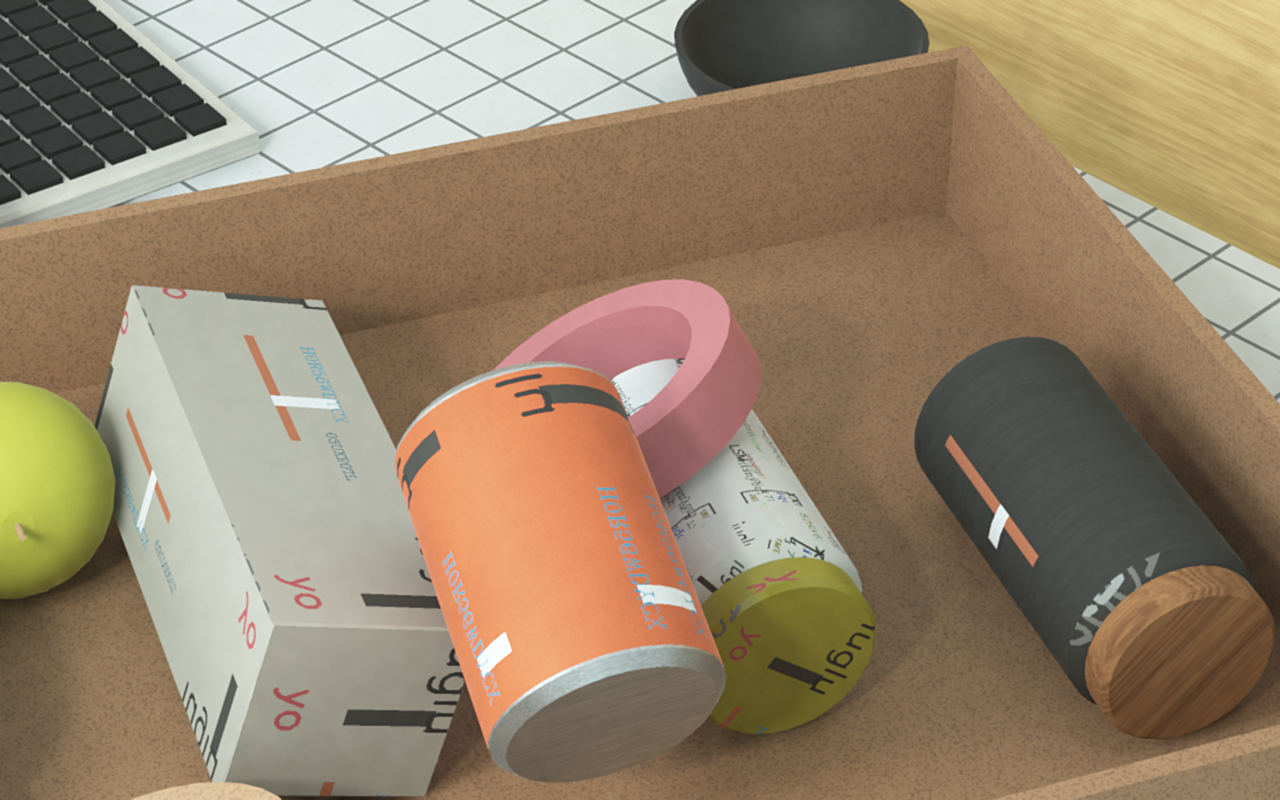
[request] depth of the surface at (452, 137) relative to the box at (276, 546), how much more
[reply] That's about 35 cm.
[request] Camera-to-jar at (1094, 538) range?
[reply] That's 103 cm.
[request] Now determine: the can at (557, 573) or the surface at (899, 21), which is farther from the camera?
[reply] The surface at (899, 21) is further.
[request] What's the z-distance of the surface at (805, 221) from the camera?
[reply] The surface at (805, 221) sits about 128 cm away.
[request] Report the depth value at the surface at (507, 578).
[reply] About 93 cm from the camera.
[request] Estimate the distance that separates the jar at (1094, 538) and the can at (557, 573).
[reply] ~20 cm
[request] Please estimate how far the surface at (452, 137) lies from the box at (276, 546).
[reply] Approximately 39 cm.
